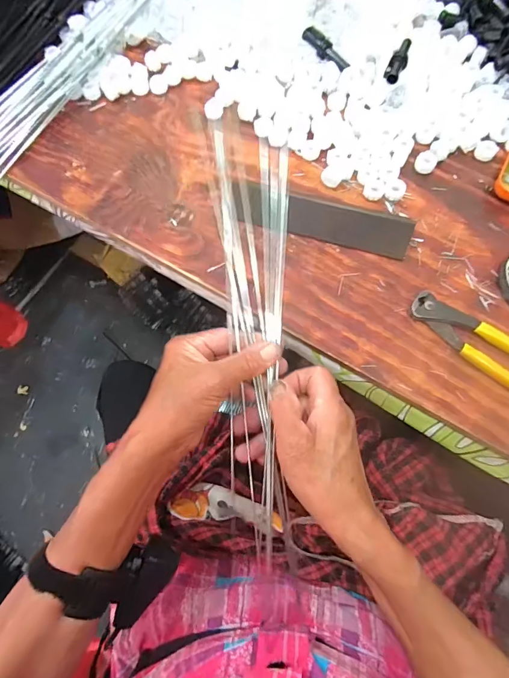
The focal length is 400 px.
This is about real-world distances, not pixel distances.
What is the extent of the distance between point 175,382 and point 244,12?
0.498 metres

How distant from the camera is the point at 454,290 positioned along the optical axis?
0.404 meters

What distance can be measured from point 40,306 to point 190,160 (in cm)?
98.2

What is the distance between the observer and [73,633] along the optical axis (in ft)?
0.962

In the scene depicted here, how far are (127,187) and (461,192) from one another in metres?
0.380

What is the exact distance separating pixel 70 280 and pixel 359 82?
107.4cm

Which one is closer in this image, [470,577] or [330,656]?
[330,656]

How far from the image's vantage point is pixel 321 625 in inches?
15.33

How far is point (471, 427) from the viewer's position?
0.358 m

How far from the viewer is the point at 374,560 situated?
0.892 ft

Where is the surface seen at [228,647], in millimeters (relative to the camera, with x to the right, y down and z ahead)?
(-21, 254, 330)

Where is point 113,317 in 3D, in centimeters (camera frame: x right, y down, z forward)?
(-42.8, -6.5, 121.5)

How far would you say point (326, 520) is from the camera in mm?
284

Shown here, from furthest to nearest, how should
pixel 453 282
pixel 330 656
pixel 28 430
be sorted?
1. pixel 28 430
2. pixel 453 282
3. pixel 330 656

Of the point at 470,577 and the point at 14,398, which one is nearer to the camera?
the point at 470,577

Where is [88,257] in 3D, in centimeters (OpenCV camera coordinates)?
(-53.3, -26.2, 128.9)

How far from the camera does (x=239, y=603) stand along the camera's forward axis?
1.332 ft

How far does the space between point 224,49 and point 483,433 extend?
0.528 meters

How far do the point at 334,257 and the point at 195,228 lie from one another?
15.6 centimetres

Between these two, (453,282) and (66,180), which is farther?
(66,180)

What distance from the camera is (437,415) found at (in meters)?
0.366

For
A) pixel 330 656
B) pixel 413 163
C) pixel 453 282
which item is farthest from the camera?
pixel 413 163

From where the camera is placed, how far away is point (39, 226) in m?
1.274
